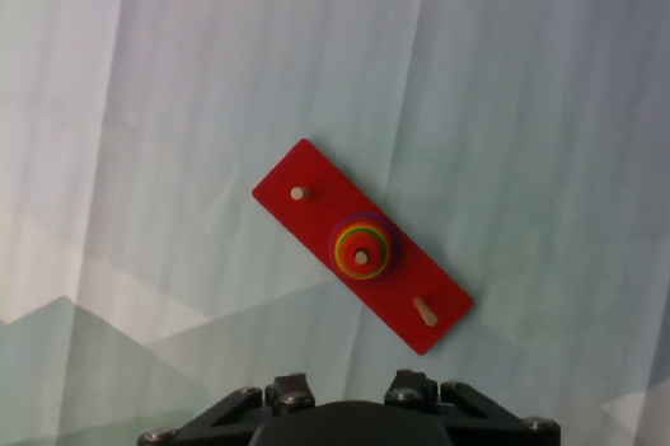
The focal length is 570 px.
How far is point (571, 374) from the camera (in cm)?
44.4
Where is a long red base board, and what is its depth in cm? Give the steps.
Pixel: (312, 215)
Opposite edges: (277, 165), (448, 329)
Apparent span = √((448 - 277)² + (329 - 165)²) = 237 px
Physical span ≈ 17.8 cm
Distance = focal length · physical span / apparent span = 570 · 17.8 / 237 = 42.8 cm
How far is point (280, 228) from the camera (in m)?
0.437
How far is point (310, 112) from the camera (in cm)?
43.0
